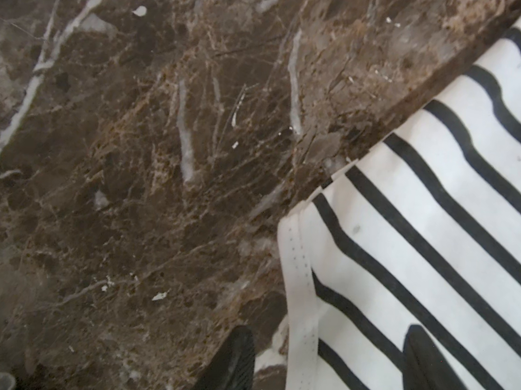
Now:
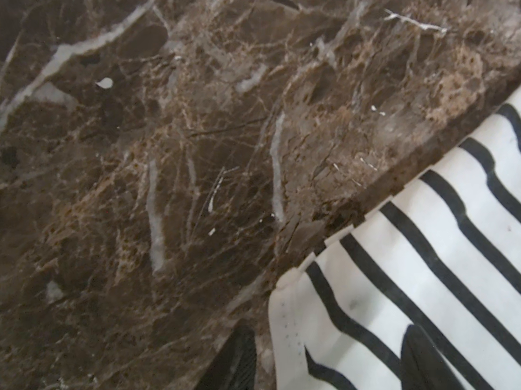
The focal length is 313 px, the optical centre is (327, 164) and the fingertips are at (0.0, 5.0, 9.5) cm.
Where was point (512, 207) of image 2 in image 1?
out of view
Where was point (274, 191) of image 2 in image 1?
[292, 105]
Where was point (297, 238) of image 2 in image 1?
[314, 150]
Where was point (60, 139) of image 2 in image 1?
[103, 64]
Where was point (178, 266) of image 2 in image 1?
[205, 177]
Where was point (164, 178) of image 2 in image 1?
[192, 96]
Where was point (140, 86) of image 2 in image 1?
[170, 12]
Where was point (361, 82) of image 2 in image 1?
out of view
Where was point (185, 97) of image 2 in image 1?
[209, 20]
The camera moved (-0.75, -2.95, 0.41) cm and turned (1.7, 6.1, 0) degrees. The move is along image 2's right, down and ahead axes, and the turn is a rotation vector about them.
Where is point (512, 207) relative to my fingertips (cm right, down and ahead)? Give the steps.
In image 1: out of view, so can't triangulate
Estimated depth ≈ 11.9 cm
Right of the camera = (x − centre x) × depth ÷ focal length = (512 − 327) × 11.9 ÷ 313 = 7.0 cm
Down from the camera = (y − centre y) × depth ÷ focal length = (207 − 164) × 11.9 ÷ 313 = 1.6 cm
From the fingertips = (right, down, depth) − fingertips = (7.0, 1.6, 11.9) − (0.0, 5.0, 9.5) = (7.0, -3.4, 2.4) cm
Between the fingers? no
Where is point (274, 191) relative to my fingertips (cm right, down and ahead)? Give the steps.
In image 1: (292, 105)
Lens distortion: small
With the camera's turn undone = (292, 105) rotated by (-1.7, -6.1, 0) degrees = (258, 114)
Parallax in y = 114 − 191 = -77 px
Pixels from centre = 114 − 164 = -50 px
Depth = (focal length × move down − pixels from centre × move ahead) ÷ parallax = (313 × (-2.95) − (-50) × 0.41) ÷ (-77) = (-923.35 − (-20.5)) ÷ (-77) = -902.85 ÷ (-77) = 11.7 cm
Right of the camera = (x − centre x) × depth ÷ focal length = (274 − 327) × 11.7 ÷ 313 = -2.0 cm
Down from the camera = (y − centre y) × depth ÷ focal length = (191 − 164) × 11.7 ÷ 313 = 1.0 cm
From the fingertips = (right, down, depth) − fingertips = (-2.0, 1.0, 11.7) − (0.0, 5.0, 9.5) = (-2.0, -4.0, 2.2) cm
Between the fingers? no
